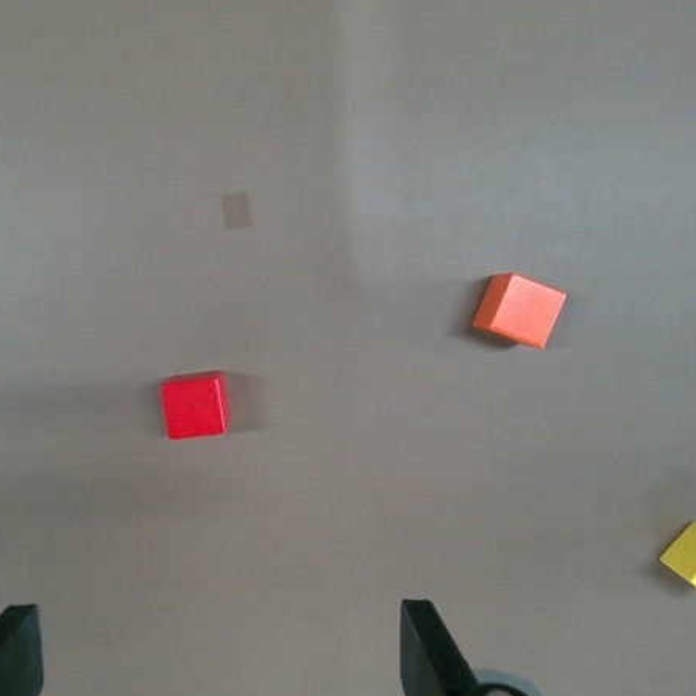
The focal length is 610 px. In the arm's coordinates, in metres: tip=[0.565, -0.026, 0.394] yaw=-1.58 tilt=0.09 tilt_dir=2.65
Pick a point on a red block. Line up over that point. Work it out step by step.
Red block: pixel (197, 404)
Where the gripper would land: (269, 380)
Error right in the picture ~ -0.060 m
Error up in the picture ~ -0.013 m
Picture right, in the arm's axes = (cos(yaw), sin(yaw)) = (cos(-1.58), sin(-1.58)) = (-0.009, -1.000)
Picture up, in the arm's axes = (-sin(yaw), cos(yaw)) = (1.000, -0.009)
Move = error right * picture right + error up * picture up = -0.060 * (-0.009, -1.000) + (-0.013) * (1.000, -0.009) = (-0.012, 0.060) m
Goal = tip + move = (0.565, -0.026) + (-0.012, 0.060) = (0.553, 0.034) m
Length of the move = sqrt((-0.012)**2 + 0.060**2) = 0.061 m
Already lined up (within 0.02 m)? 0.061 >= 0.02, so no
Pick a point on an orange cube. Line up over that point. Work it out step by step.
Orange cube: pixel (520, 307)
Where the gripper would land: (269, 380)
Error right in the picture ~ 0.208 m
Error up in the picture ~ 0.064 m
Picture right, in the arm's axes = (cos(yaw), sin(yaw)) = (cos(-1.58), sin(-1.58)) = (-0.009, -1.000)
Picture up, in the arm's axes = (-sin(yaw), cos(yaw)) = (1.000, -0.009)
Move = error right * picture right + error up * picture up = 0.208 * (-0.009, -1.000) + 0.064 * (1.000, -0.009) = (0.062, -0.209) m
Goal = tip + move = (0.565, -0.026) + (0.062, -0.209) = (0.627, -0.235) m
Length of the move = sqrt(0.062**2 + (-0.209)**2) = 0.218 m
Already lined up (within 0.02 m)? 0.218 >= 0.02, so no
